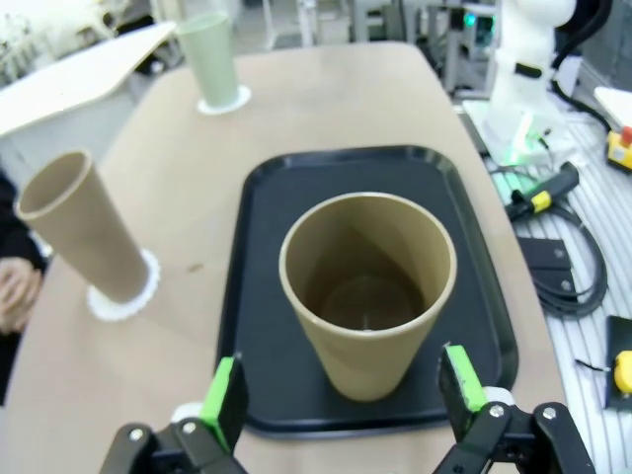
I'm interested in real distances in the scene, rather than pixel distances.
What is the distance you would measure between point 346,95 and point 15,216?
1.977ft

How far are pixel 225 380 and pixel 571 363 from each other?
487mm

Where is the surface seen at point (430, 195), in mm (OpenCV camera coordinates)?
(132, -56, 407)

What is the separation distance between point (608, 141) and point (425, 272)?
0.81 m

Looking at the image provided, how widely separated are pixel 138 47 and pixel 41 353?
104.6 centimetres

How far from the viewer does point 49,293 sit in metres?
0.38

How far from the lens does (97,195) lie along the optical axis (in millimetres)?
269

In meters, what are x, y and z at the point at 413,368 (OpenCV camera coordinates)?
(0.081, 0.107, 0.287)

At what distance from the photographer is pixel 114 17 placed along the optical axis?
2.31 meters

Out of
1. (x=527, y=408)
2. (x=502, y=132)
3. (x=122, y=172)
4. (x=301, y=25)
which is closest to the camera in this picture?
(x=527, y=408)

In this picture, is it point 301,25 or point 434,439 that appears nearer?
point 434,439

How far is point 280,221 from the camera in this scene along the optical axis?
403 mm

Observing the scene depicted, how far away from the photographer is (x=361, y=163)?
1.486 feet

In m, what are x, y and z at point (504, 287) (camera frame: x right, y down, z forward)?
(0.183, 0.044, 0.321)

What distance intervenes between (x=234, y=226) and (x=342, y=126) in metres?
0.23

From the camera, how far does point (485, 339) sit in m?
0.29

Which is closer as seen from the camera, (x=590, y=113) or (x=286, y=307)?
(x=286, y=307)

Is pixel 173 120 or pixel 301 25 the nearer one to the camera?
pixel 173 120

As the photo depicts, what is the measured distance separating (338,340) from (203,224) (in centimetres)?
30.5

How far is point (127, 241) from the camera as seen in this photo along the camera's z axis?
0.33m

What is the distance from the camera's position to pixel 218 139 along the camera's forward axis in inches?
20.68

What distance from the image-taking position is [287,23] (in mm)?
3107

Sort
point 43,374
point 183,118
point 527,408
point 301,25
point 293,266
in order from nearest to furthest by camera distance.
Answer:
point 293,266, point 527,408, point 43,374, point 183,118, point 301,25
